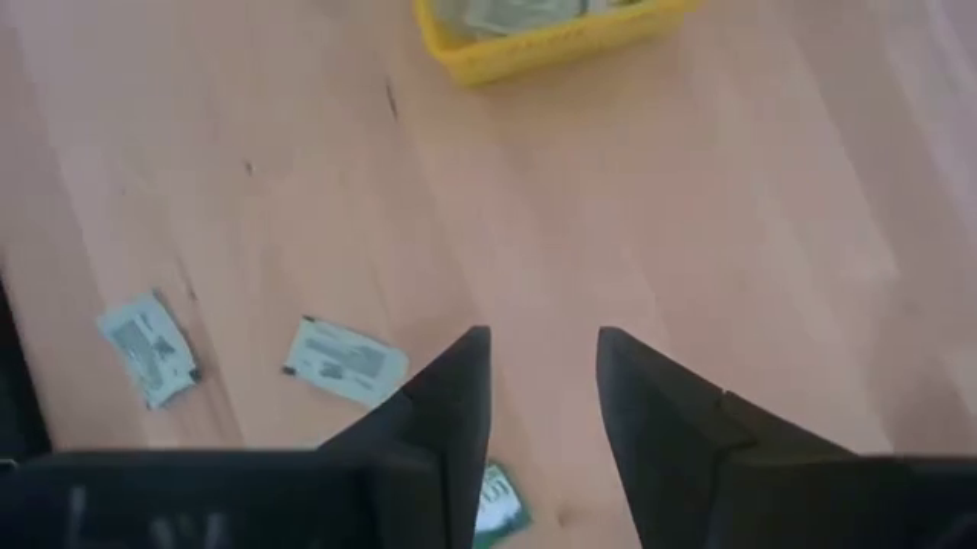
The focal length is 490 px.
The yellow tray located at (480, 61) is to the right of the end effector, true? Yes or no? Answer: no
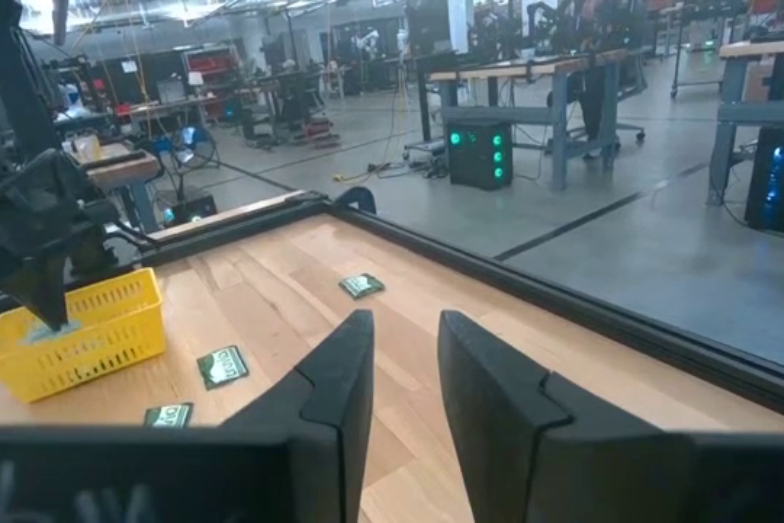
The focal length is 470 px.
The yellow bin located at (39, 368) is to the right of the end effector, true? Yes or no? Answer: no
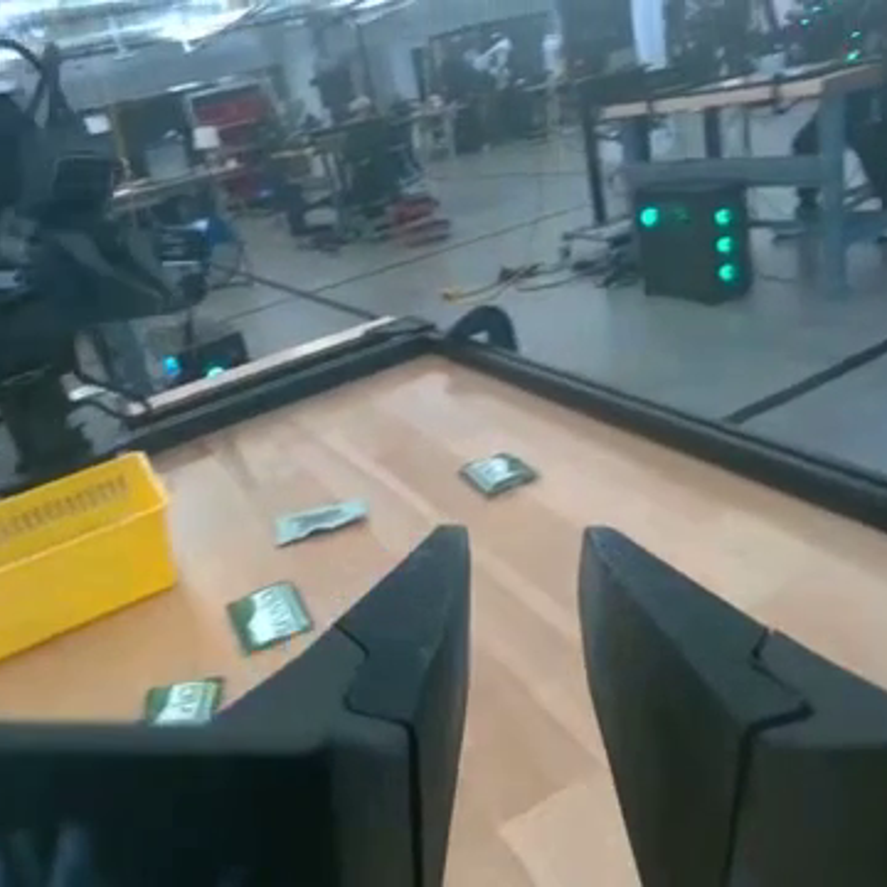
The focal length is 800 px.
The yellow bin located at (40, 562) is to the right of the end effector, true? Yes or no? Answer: no
